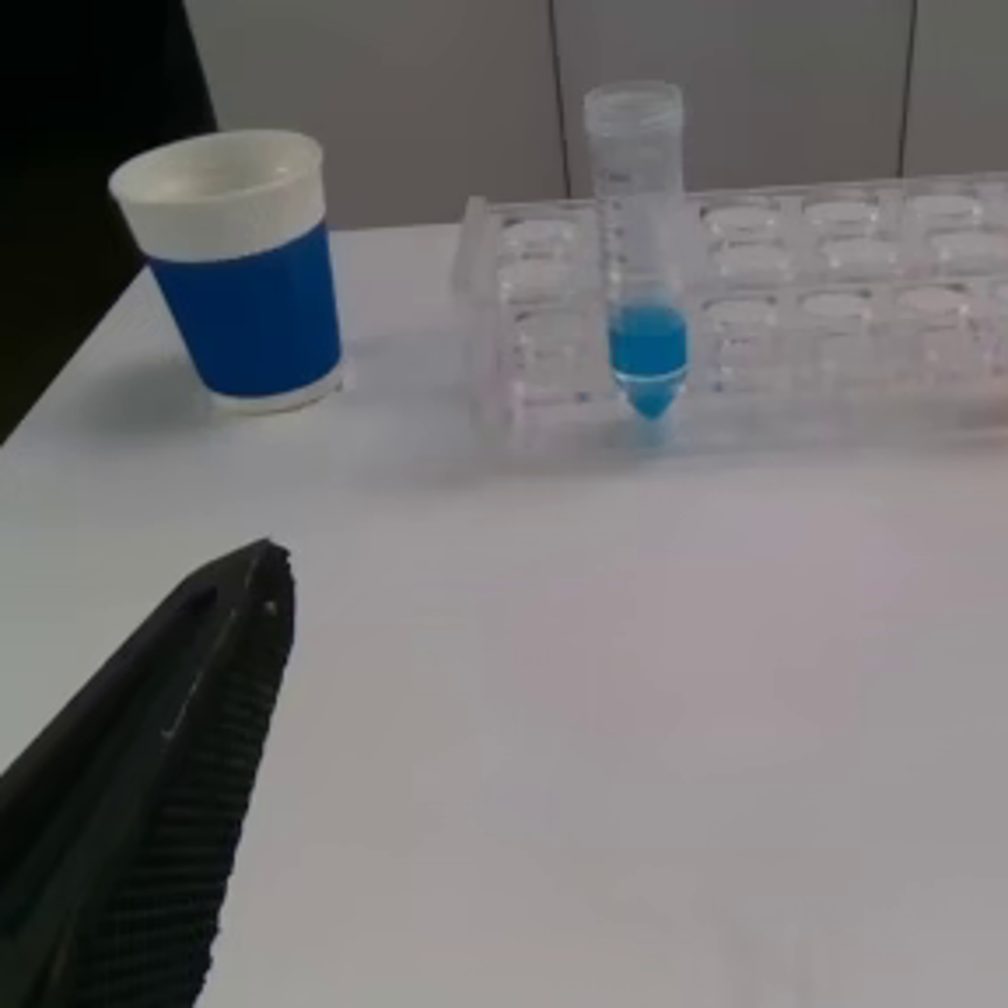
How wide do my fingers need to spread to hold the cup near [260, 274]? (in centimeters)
6.3 centimeters.

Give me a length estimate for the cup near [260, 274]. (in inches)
4.2 inches.

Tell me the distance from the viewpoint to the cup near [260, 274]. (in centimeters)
42.0 centimeters.

